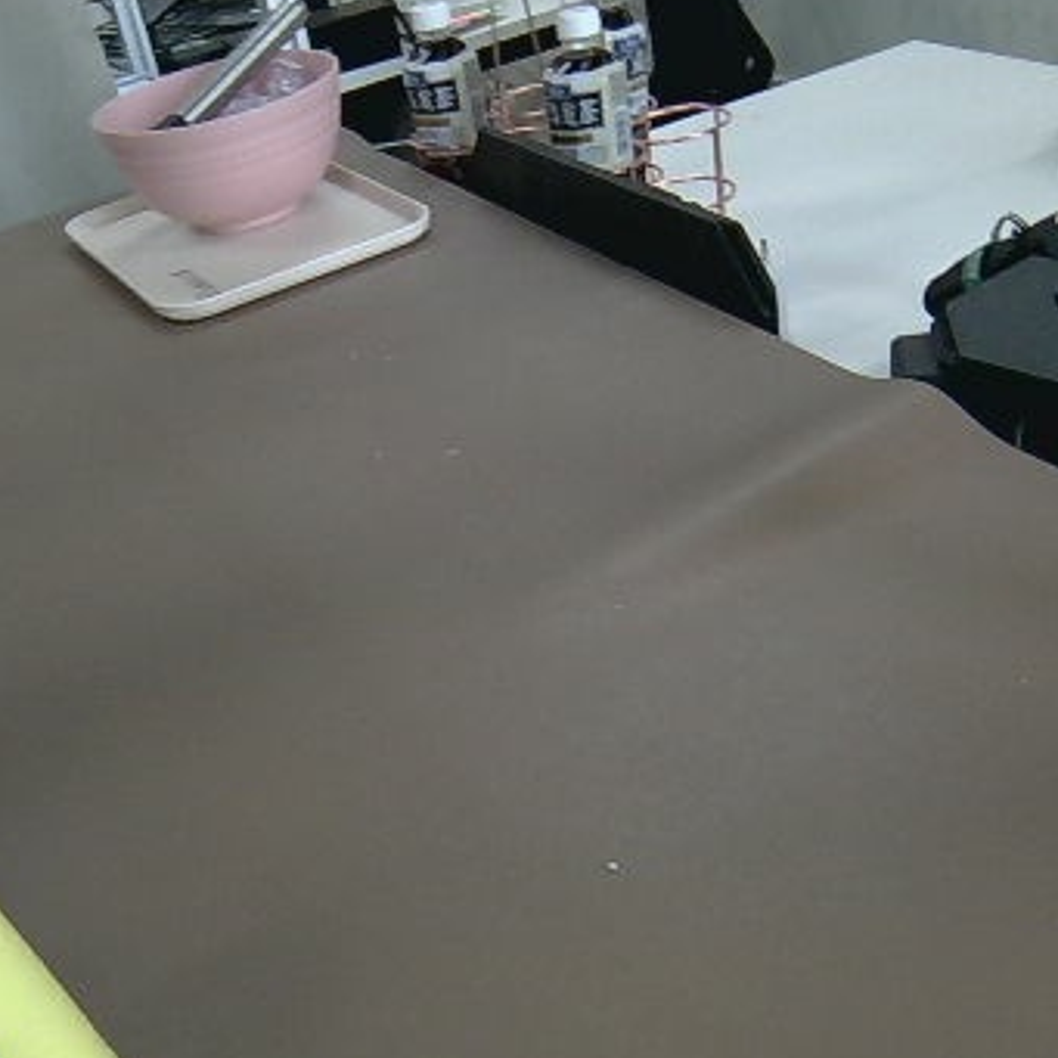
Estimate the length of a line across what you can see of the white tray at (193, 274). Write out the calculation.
True size ≈ 25.4 cm
Opposite edges: (106, 266), (425, 217)
Size in the image = √((425 − 106)² + (266 − 217)²) = 323 px
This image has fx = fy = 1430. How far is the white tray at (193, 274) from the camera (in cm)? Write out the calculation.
Depth = focal length × true size ÷ size in the image = 1430 × 25.4 ÷ 323 = 112.5 cm
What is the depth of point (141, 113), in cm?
116.5
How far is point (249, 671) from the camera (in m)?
0.644
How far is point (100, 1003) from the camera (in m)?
0.497
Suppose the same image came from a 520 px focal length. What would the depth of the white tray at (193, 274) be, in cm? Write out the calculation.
Depth = focal length × true size ÷ size in the image = 520 × 25.4 ÷ 323 = 40.9 cm
